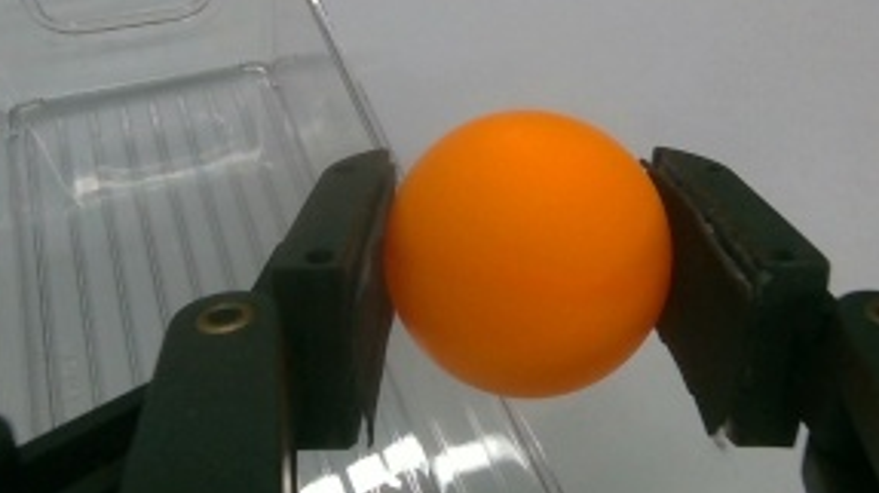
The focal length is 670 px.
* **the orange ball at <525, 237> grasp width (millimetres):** 33
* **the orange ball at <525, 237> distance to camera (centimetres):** 6.8
